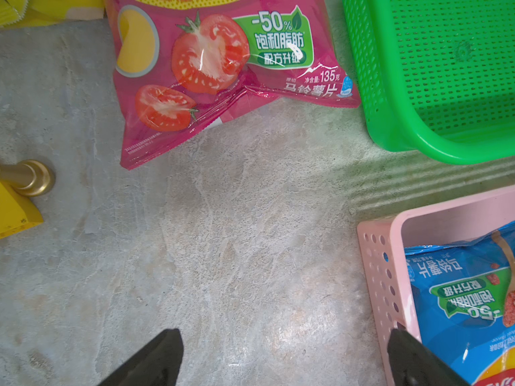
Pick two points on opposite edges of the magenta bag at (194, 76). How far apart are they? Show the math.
Physical span ~ 16.3 cm
Endpoints: (115, 84), (338, 64)
Span in the image = sqrt((338 - 115)**2 + (84 - 64)**2) = 224 px
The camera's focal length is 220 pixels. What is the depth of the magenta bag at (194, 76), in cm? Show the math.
Depth = focal length * physical span / span in the image = 220 * 16.3 / 224 = 16.0 cm
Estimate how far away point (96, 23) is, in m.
0.219
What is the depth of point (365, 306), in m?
0.255
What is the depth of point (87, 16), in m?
0.193
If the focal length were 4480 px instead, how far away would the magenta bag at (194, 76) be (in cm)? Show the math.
Depth = focal length * physical span / span in the image = 4480 * 16.3 / 224 = 326.0 cm
